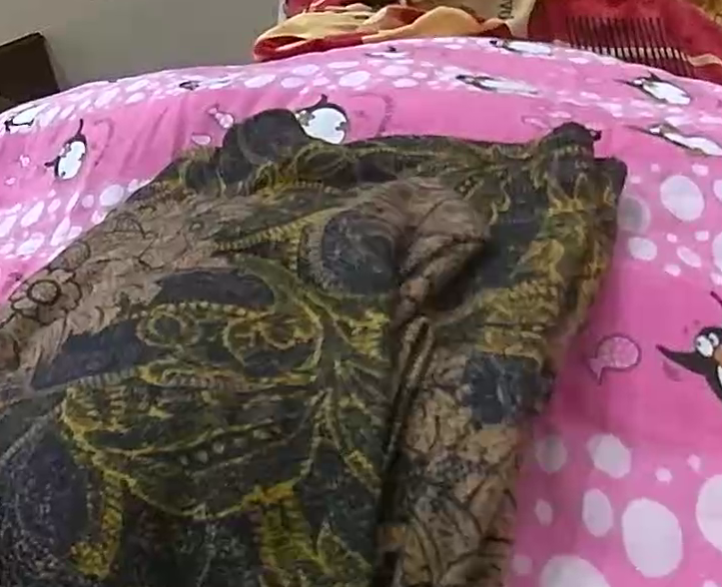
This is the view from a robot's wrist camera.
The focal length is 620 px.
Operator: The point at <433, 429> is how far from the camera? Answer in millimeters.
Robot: 136 millimeters
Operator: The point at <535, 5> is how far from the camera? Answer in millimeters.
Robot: 677 millimeters
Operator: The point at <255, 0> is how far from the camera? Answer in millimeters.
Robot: 1371 millimeters
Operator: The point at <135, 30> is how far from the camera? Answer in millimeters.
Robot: 1511 millimeters
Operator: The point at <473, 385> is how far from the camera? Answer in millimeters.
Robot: 142 millimeters
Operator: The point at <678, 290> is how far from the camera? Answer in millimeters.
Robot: 196 millimeters
